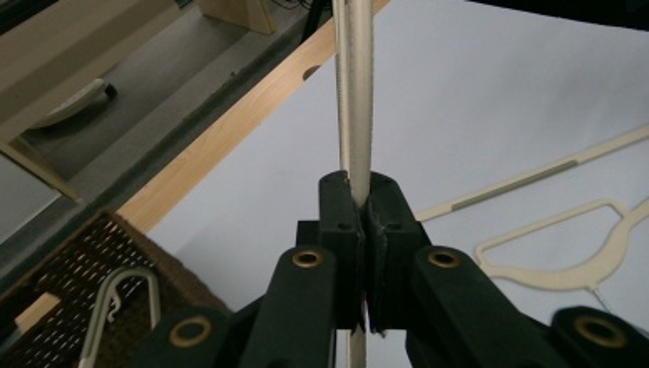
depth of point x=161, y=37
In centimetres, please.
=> 201.2
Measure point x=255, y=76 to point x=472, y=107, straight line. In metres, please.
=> 1.314
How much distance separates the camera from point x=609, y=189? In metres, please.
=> 0.378
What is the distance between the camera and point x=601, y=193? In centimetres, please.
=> 37.9
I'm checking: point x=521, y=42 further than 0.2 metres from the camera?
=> Yes
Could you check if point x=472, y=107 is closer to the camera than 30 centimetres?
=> No
